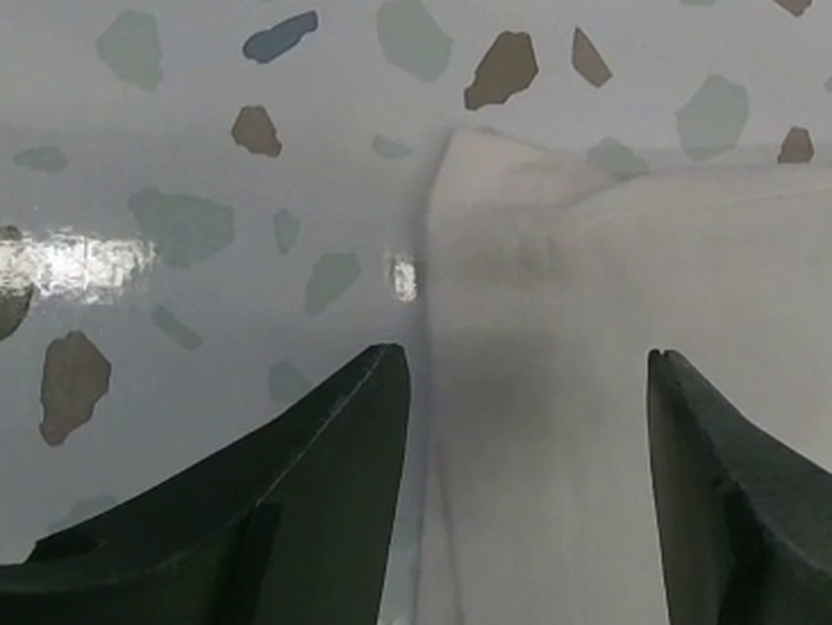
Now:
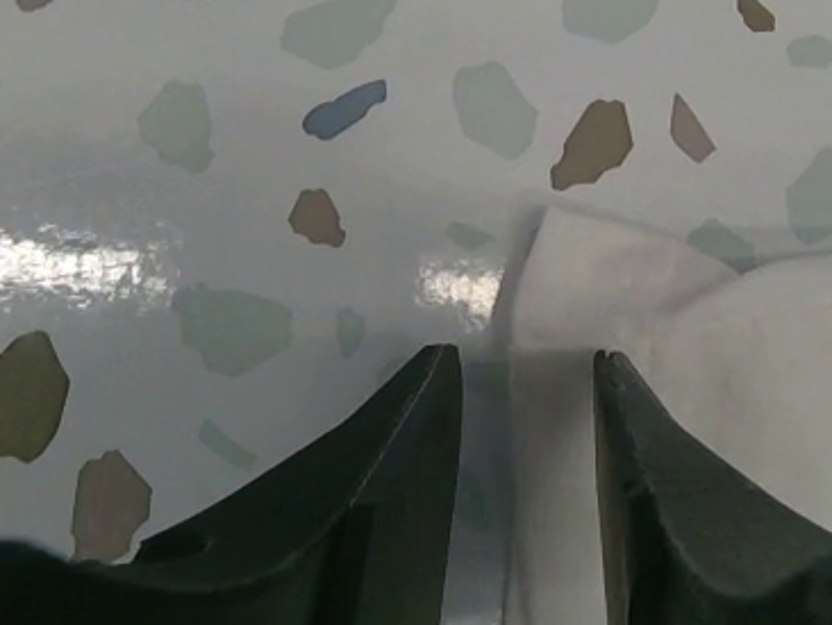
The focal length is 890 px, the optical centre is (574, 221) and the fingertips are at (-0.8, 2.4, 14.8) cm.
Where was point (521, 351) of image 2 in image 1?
[435, 245]
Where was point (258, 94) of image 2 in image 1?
[202, 23]
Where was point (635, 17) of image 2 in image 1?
out of view
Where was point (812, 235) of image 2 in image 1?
[700, 153]
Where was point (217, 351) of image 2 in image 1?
[168, 247]
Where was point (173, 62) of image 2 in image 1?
out of view
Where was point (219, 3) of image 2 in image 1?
out of view
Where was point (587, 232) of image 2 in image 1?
[493, 147]
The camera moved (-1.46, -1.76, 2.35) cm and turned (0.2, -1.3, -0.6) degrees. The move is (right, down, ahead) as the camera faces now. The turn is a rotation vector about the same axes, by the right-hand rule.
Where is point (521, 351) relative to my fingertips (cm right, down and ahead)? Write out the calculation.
Match in image 1: (435, 245)
Lens distortion: small
Without the rotation = (435, 245) rotated by (-0.2, 1.3, 0.6) degrees = (455, 247)
Shift in y = 247 − 351 = -104 px
Pixels from centre = 247 − 221 = 26 px
Depth = (focal length × move down − pixels from centre × move ahead) / shift = (890 × (-1.76) − 26 × 2.35) / (-104) = (-1566.4 − 61.1) / (-104) = -1627.5 / (-104) = 15.6 cm
Right of the camera = (x − centre x) × depth / focal length = (521 − 574) × 15.6 / 890 = -0.9 cm
Down from the camera = (y − centre y) × depth / focal length = (351 − 221) × 15.6 / 890 = 2.3 cm
Offset = (right, down, depth) − fingertips = (-0.9, 2.3, 15.6) − (-0.8, 2.4, 14.8) = (-0.1, -0.1, 0.8) cm
Would the fingertips close on that exact spot? maybe
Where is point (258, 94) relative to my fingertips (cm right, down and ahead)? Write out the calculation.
Match in image 1: (202, 23)
Lens distortion: small
Without the rotation = (202, 23) rotated by (-0.2, 1.3, 0.6) degrees = (228, 24)
Shift in y = 24 − 94 = -70 px
Pixels from centre = 24 − 221 = -197 px
Depth = (focal length × move down − pixels from centre × move ahead) / shift = (890 × (-1.76) − (-197) × 2.35) / (-70) = (-1566.4 − (-462.95)) / (-70) = -1103.45 / (-70) = 15.8 cm
Right of the camera = (x − centre x) × depth / focal length = (258 − 574) × 15.8 / 890 = -5.6 cm
Down from the camera = (y − centre y) × depth / focal length = (94 − 221) × 15.8 / 890 = -2.3 cm
Offset = (right, down, depth) − fingertips = (-5.6, -2.3, 15.8) − (-0.8, 2.4, 14.8) = (-4.8, -4.7, 1.0) cm
Would the fingertips close on that exact spot? no
